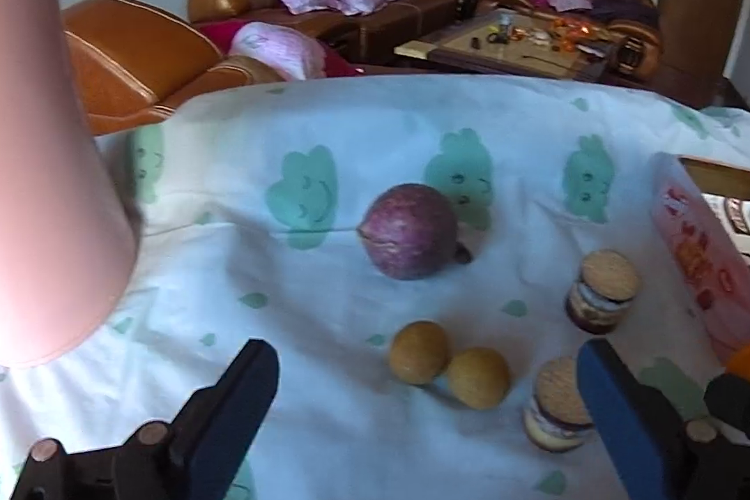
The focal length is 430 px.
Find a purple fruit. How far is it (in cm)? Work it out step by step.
Position in the image: (409, 229)
Edges: (367, 253), (453, 210)
Apparent span = sqrt((453 - 367)^2 + (253 - 210)^2) = 96 px
True span: about 4.7 cm
Distance from the camera = focal length * true span / apparent span = 430 * 4.7 / 96 = 21.1 cm
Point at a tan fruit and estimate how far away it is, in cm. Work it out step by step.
Position in the image: (421, 346)
Edges: (419, 321), (419, 384)
Apparent span = 384 - 321 = 63 px
True span: about 2.6 cm
Distance from the camera = focal length * true span / apparent span = 430 * 2.6 / 63 = 17.7 cm
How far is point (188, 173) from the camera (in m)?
0.24
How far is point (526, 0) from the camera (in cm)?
303.5
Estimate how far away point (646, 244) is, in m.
0.26
